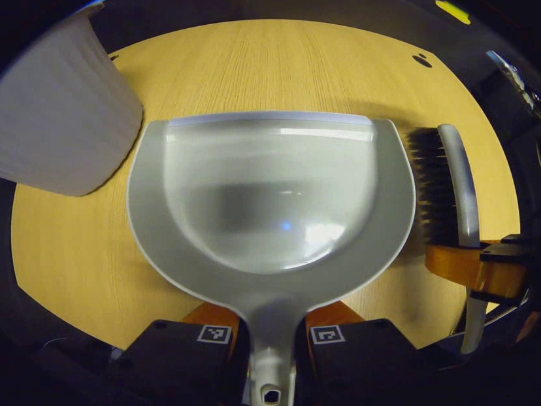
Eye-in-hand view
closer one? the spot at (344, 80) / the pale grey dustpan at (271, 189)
The pale grey dustpan at (271, 189)
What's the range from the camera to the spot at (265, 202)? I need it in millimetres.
144 mm
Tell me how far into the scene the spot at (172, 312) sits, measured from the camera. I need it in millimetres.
133 mm
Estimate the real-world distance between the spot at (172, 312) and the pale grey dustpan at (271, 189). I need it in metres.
0.136 m
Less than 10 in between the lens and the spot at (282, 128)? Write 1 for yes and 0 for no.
1
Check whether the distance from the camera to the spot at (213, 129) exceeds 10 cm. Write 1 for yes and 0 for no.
1
